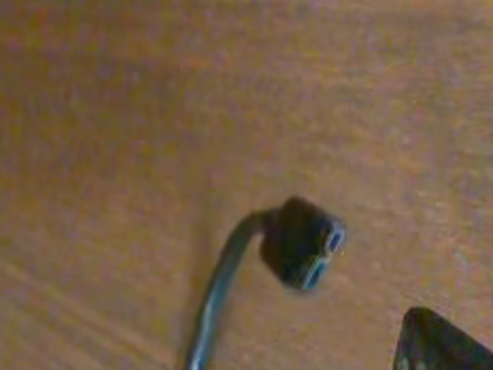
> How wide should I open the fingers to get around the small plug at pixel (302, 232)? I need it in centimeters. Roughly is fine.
2 cm
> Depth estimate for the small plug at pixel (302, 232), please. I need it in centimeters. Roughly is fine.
20 cm
